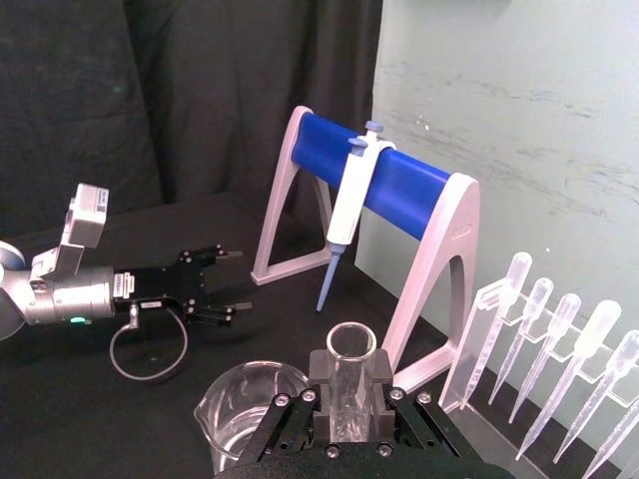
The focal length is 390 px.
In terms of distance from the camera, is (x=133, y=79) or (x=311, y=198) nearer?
(x=133, y=79)

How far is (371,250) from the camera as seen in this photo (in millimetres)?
1133

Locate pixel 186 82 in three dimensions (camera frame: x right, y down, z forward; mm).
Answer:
(-260, -310, 766)

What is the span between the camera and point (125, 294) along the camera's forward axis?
426mm

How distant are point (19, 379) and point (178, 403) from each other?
19.5 cm

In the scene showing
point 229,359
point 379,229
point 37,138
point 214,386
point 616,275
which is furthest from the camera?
point 379,229

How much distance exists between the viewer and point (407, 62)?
83.9cm

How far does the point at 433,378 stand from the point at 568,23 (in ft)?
1.843

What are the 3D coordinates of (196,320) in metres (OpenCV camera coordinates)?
(-0.141, 0.092, 0.450)

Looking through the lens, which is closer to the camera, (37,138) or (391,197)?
(391,197)

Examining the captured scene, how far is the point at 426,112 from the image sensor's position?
83.7 cm

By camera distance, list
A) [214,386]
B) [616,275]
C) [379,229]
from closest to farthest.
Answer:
[214,386] < [616,275] < [379,229]

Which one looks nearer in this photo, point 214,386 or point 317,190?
point 214,386

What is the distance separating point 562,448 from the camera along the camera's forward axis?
1.112 ft

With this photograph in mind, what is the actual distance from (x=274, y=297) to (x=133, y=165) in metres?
0.414

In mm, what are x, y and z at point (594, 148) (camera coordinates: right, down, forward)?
(428, -143, 605)

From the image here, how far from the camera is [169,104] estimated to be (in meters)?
0.772

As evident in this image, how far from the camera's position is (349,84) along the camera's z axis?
871 mm

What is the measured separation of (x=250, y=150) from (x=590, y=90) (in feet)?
2.126

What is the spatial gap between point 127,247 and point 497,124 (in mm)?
716

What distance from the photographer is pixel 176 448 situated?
403 millimetres

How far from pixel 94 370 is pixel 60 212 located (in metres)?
0.413

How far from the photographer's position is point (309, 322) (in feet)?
1.892
